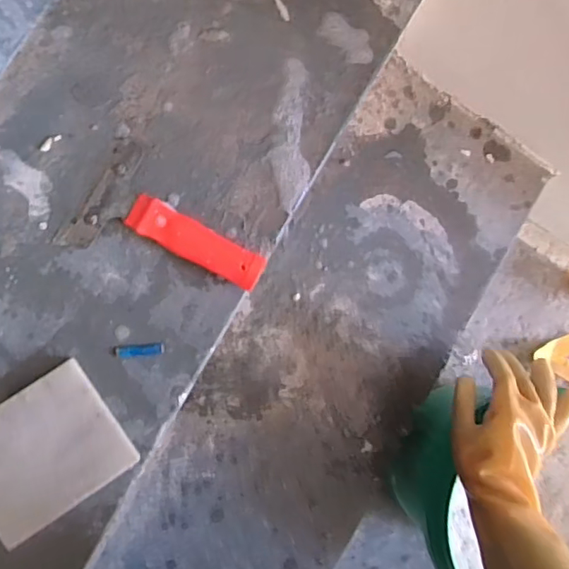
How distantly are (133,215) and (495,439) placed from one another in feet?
1.286

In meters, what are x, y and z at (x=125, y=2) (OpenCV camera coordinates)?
(-0.133, -0.236, 0.449)

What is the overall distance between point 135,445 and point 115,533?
233mm

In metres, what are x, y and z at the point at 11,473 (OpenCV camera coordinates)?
(-0.215, 0.149, 0.420)

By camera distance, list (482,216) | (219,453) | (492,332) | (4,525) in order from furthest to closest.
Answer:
(492,332)
(482,216)
(219,453)
(4,525)

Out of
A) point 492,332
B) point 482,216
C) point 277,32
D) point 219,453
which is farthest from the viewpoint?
point 492,332

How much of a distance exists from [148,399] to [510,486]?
341 millimetres

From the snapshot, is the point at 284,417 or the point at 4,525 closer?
the point at 4,525

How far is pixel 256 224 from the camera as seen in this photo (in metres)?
0.466

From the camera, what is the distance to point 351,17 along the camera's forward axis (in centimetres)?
48.5

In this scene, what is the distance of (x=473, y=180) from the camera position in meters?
0.689

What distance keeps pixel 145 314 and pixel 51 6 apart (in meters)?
0.263

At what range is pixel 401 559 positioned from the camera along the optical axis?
832mm

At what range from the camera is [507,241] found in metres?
0.689

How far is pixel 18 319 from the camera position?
0.432m

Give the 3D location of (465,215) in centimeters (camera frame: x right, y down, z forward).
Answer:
(22.7, -8.6, 68.5)

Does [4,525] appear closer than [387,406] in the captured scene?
Yes

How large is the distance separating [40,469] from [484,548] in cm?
39.1

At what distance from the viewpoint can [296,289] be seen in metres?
0.647

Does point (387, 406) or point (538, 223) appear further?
point (538, 223)

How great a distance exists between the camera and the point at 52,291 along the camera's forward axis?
0.437m

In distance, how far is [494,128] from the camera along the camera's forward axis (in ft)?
2.242

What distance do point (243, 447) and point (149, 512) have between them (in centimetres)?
12.9
